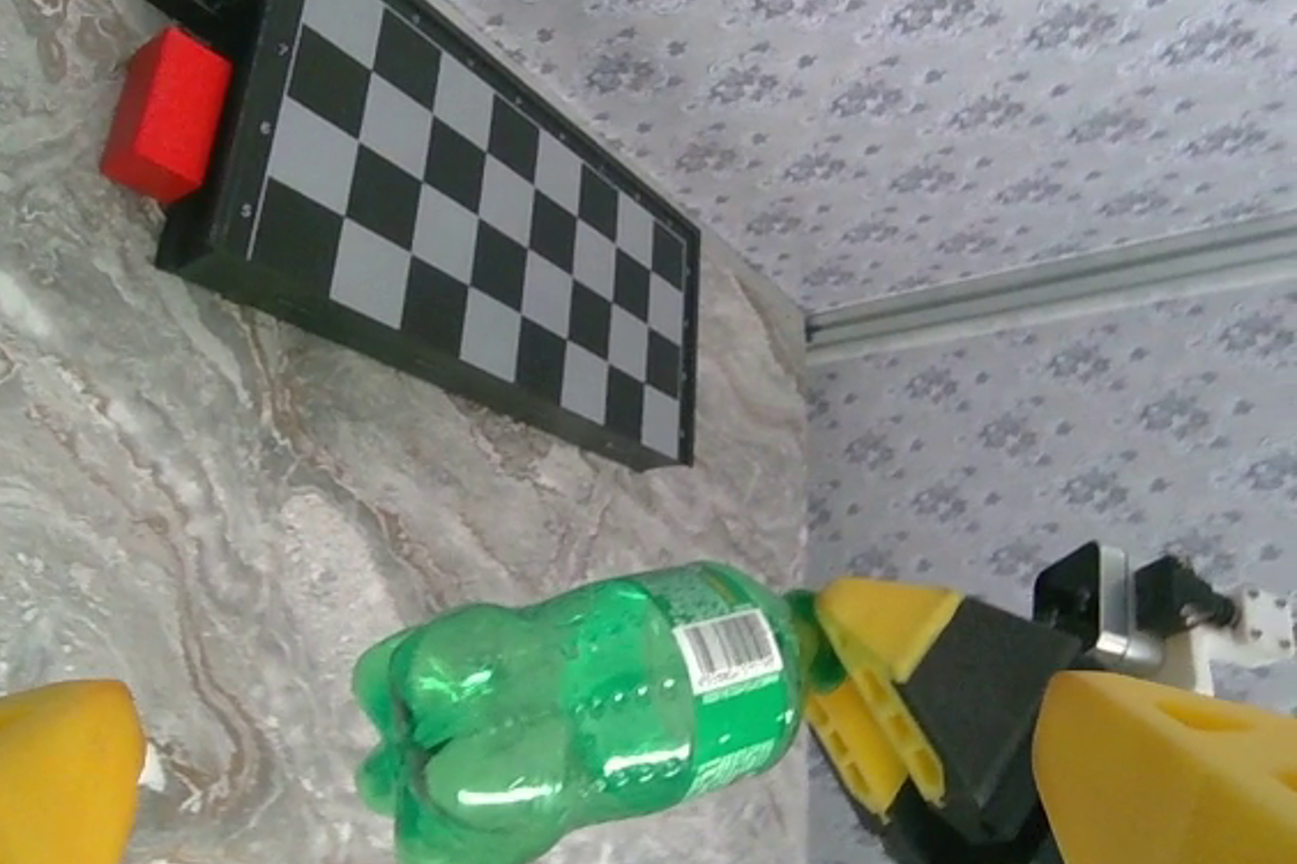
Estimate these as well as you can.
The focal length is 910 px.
**Question:** Which of the red block @ (157,150) or the green bottle @ (613,699) could the wrist camera touch with a shorter straight move?
**Answer:** The green bottle.

**Question:** From the camera, which is not to the left of the other, the red block @ (157,150) or the green bottle @ (613,699)?
**Answer:** The green bottle.

**Question:** Turn this photo 90° to the right: does the red block @ (157,150) end up above or below the green bottle @ (613,699)?
**Answer:** Above.

**Question:** With a dark bar growing down from the image's top, would the green bottle @ (613,699) stay uncovered longer than the red block @ (157,150)?
**Answer:** Yes.

**Question:** If you read the image row by row starting at the bottom edge, which of the red block @ (157,150) or the green bottle @ (613,699) comes up first?
**Answer:** The green bottle.

**Question:** With depth measured from the camera, does `depth(the green bottle @ (613,699)) < depth(the red block @ (157,150))` hold?
**Answer:** Yes.

